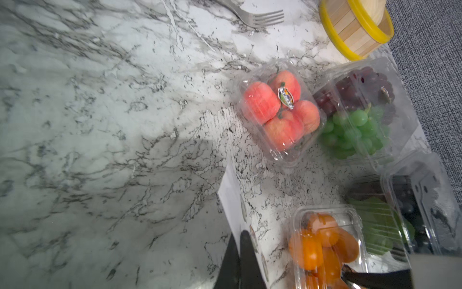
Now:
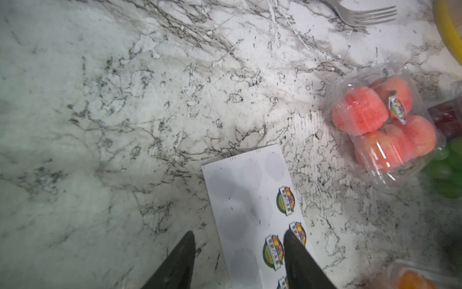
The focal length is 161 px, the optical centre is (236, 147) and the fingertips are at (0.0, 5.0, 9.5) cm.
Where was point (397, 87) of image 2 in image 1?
[285, 79]
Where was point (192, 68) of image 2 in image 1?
[77, 80]
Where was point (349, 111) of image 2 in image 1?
[247, 104]
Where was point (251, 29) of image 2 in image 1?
[148, 34]
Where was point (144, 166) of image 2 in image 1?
[22, 201]
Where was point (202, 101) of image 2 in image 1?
[96, 114]
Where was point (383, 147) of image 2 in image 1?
[279, 131]
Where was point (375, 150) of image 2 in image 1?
[273, 134]
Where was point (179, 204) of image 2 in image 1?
[80, 231]
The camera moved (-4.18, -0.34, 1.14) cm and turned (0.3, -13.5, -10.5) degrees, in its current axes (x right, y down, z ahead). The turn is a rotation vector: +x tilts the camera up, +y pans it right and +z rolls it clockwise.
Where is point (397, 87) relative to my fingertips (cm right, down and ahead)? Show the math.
In image 1: (285, 79)
Lens distortion: small
Without the rotation = (285, 79) rotated by (-0.3, 13.5, 10.5) degrees = (344, 87)
Disparity in x = 344 - 397 = -53 px
Pixels from centre = 344 - 236 = 108 px
Depth = (focal length × move right - pixels from centre × move ahead) / disparity = (161 × (-4.18) - 108 × 1.14) / (-53) = (-672.98 - 123.12) / (-53) = -796.1 / (-53) = 15.0 cm
Right of the camera ≈ 15.0 cm
Down from the camera ≈ -5.2 cm
From the fingertips = (right, down, depth) - fingertips = (15.0, -5.2, 15.0) - (0.0, 5.0, 9.5) = (15.0, -10.2, 5.5) cm
Is that point where the fingertips would close? no
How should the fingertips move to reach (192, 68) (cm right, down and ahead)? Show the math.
In image 1: (77, 80)
Lens distortion: small
Without the rotation = (77, 80) rotated by (-0.3, 13.5, 10.5) degrees = (150, 72)
Disparity in x = 150 - 192 = -42 px
Pixels from centre = 150 - 236 = -86 px
Depth = (focal length × move right - pixels from centre × move ahead) / disparity = (161 × (-4.18) - (-86) × 1.14) / (-42) = (-672.98 - (-98.04)) / (-42) = -574.94 / (-42) = 13.7 cm
Right of the camera ≈ -3.7 cm
Down from the camera ≈ -6.3 cm
From the fingertips = (right, down, depth) - fingertips = (-3.7, -6.3, 13.7) - (0.0, 5.0, 9.5) = (-3.7, -11.3, 4.2) cm
Is that point where the fingertips would close? no
